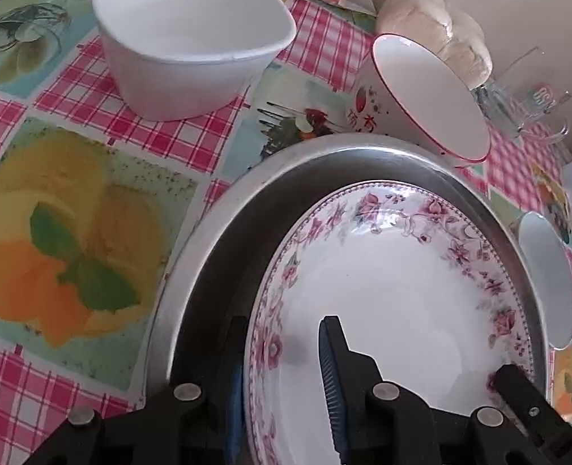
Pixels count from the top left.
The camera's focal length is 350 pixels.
### If you stretched a string from the point at (69, 157) straight to the point at (379, 422), how long would it be in millimetres? Format: JSON
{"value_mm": 183}

### How far into the scene is the point at (82, 35), counting from the camera in millimetres? Format: JSON
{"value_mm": 187}

### The point at (320, 203) — depth in millimetres? Format: JSON
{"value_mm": 133}

### Farther one, the point at (550, 324) or the point at (379, 422)? Format: JSON
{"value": "point at (550, 324)"}

### Is the distance from the camera to the point at (69, 157) greater than the distance to the point at (550, 54)? Format: JSON
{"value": false}

### What's the distance from my viewpoint to the point at (79, 94) in millimetres? Format: JSON
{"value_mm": 172}

